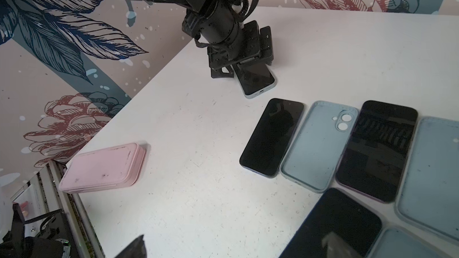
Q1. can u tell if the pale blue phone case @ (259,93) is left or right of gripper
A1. Right.

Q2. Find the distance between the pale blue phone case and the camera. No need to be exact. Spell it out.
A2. Forty-two centimetres.

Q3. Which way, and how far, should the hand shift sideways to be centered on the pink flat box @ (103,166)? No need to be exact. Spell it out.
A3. Twenty-nine centimetres left.

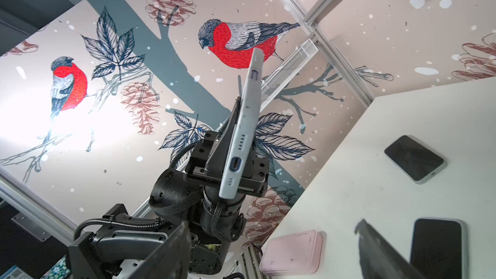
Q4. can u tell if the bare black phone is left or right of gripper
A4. Right.

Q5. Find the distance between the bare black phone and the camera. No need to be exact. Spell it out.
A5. Thirty-two centimetres.

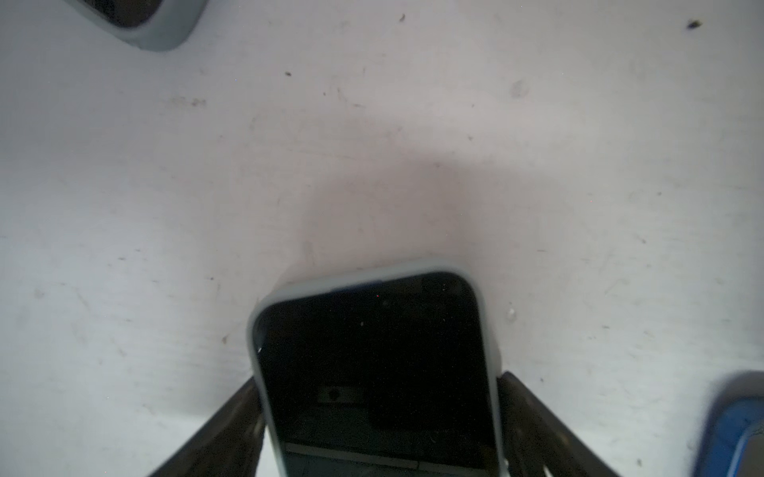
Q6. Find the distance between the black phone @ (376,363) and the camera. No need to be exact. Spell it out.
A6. Eight centimetres.

